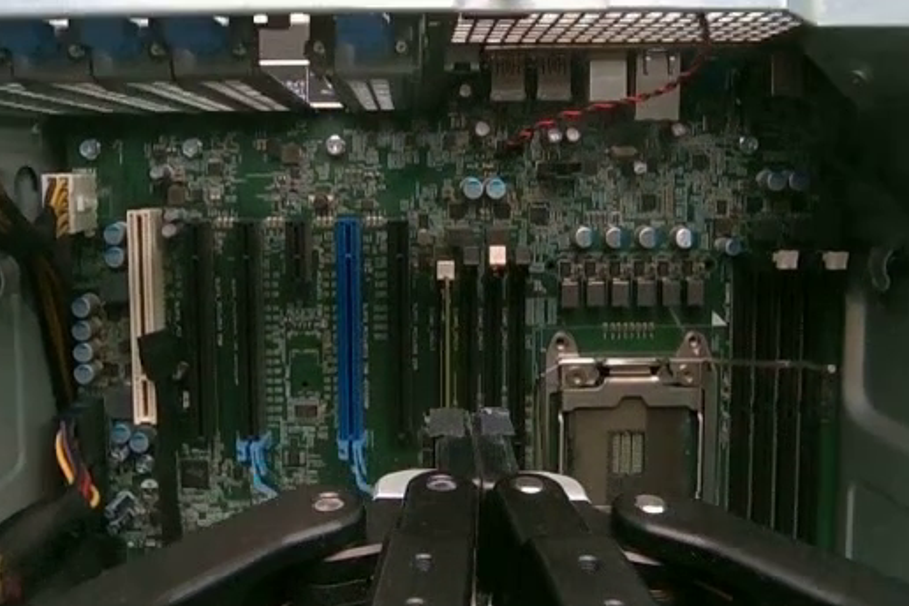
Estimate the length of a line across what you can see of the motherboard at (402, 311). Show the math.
True size ~ 30.4 cm
Edge pixels: (72, 328), (804, 292)
Apparent size = sqrt((804 - 72)**2 + (328 - 292)**2) = 733 px
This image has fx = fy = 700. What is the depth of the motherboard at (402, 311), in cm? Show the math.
Distance from the camera = focal length * true size / apparent size = 700 * 30.4 / 733 = 29.0 cm
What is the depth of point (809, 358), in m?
0.294
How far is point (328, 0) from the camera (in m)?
0.136
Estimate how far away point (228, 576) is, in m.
0.082
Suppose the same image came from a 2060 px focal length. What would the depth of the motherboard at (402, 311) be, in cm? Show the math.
Distance from the camera = focal length * true size / apparent size = 2060 * 30.4 / 733 = 85.4 cm
